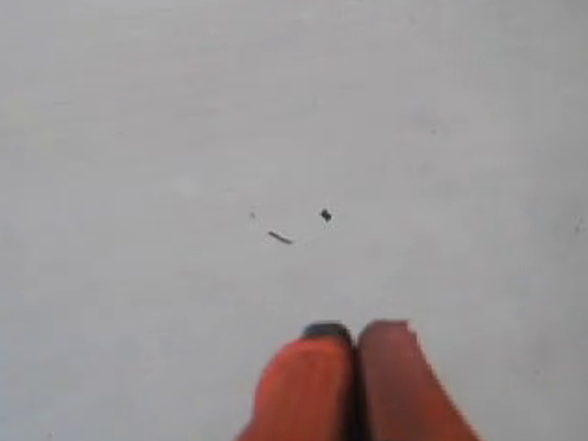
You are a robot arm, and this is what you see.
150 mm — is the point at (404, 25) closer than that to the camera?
No
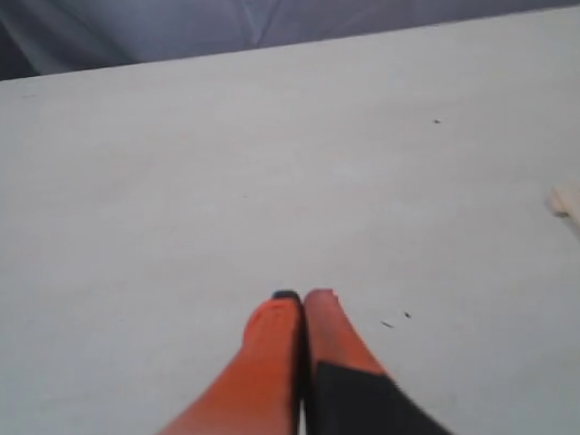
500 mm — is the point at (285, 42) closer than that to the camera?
No
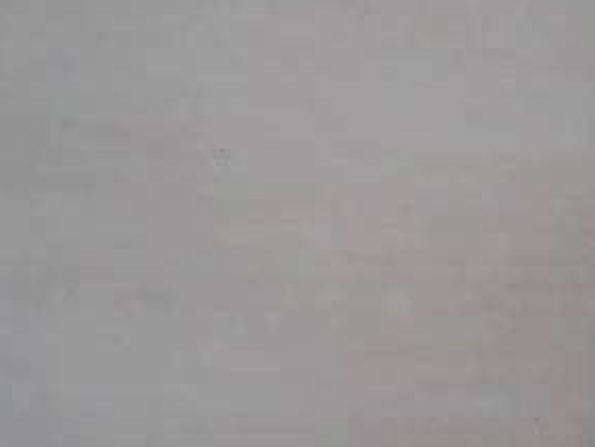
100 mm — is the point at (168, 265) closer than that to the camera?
No
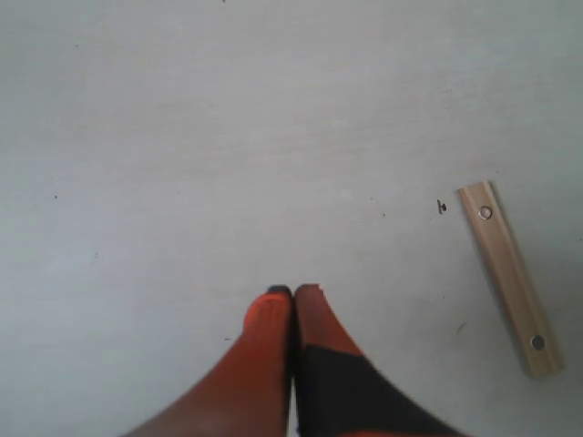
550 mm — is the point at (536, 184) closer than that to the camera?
Yes
